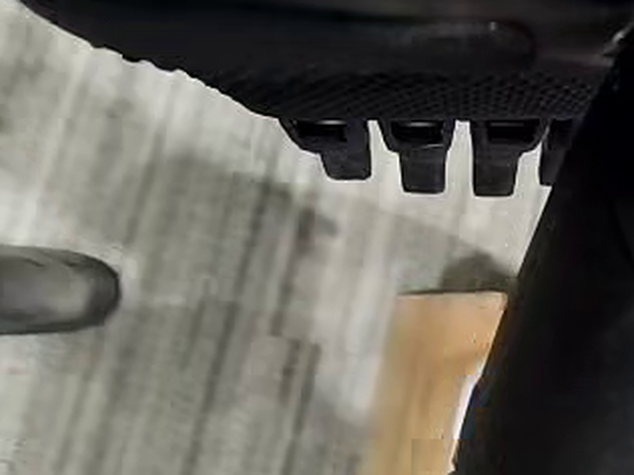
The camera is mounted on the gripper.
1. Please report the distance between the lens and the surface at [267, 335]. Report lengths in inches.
Estimated at 22.8 inches.
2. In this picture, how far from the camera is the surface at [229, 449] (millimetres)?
The camera is 565 millimetres from the surface at [229, 449].
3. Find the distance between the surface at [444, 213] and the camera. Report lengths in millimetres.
I'd estimate 635 millimetres.
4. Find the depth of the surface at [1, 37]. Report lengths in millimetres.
That's 549 millimetres.
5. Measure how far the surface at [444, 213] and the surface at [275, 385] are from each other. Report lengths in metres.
0.239 metres
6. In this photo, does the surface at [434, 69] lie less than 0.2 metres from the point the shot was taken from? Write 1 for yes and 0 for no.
1
